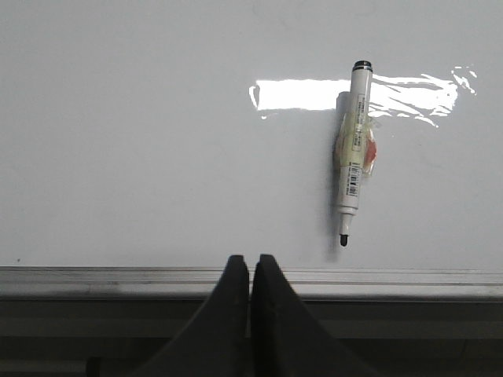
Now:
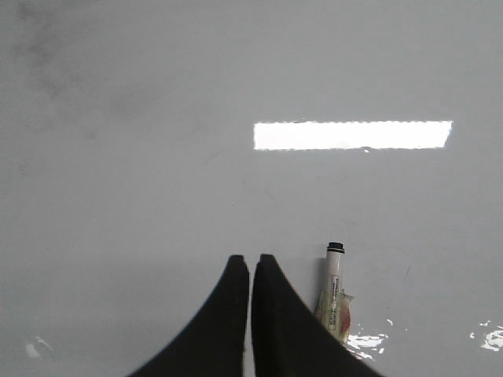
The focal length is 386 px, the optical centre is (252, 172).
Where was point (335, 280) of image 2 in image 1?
[362, 99]
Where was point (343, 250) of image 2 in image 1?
[370, 68]
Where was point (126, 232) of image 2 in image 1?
[115, 54]
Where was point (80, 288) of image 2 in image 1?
[62, 110]
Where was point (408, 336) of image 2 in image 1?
[442, 172]
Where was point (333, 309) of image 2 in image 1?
[358, 130]
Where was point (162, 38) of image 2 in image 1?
out of view
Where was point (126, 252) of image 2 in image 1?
[115, 75]
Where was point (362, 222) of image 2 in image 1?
[392, 54]
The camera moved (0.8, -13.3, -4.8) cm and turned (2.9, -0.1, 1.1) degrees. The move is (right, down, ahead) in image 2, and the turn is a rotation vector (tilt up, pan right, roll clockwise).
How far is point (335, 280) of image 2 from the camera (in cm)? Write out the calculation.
Same point in image 1: (362, 99)
Lens distortion: small
Corrected for the turn = (362, 99) rotated by (-2.9, 0.1, -1.1) degrees = (361, 117)
Shift in y = 117 - 280 = -163 px
Pixels from centre = 117 - 172 = -55 px
Depth = (focal length × move down - pixels from centre × move ahead) / shift = (386 × (-13.3) - (-55) × (-4.8)) / (-163) = (-5133.8 - 264) / (-163) = -5397.8 / (-163) = 33.1 cm
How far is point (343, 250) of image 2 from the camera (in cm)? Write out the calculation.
Same point in image 1: (370, 68)
Lens distortion: small
Corrected for the turn = (370, 68) rotated by (-2.9, 0.1, -1.1) degrees = (367, 86)
Shift in y = 86 - 250 = -164 px
Pixels from centre = 86 - 172 = -86 px
Depth = (focal length × move down - pixels from centre × move ahead) / shift = (386 × (-13.3) - (-86) × (-4.8)) / (-164) = (-5133.8 - 412.8) / (-164) = -5546.6 / (-164) = 33.8 cm
